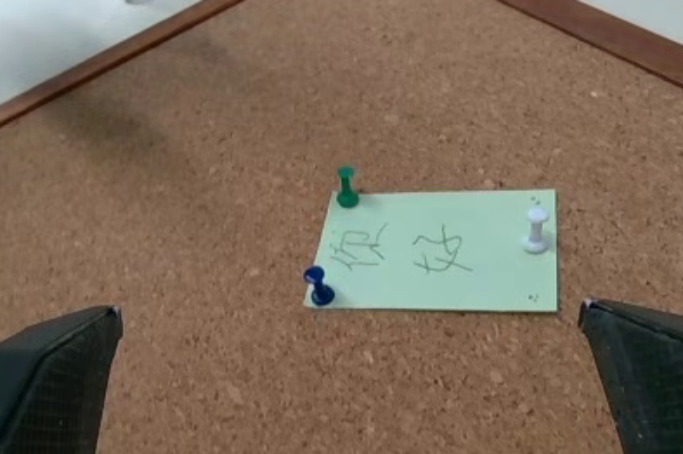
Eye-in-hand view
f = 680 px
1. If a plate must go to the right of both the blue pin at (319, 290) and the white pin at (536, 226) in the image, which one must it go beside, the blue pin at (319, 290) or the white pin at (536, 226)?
the white pin
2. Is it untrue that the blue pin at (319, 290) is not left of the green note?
yes
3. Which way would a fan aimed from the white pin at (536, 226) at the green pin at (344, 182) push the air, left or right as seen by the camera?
left
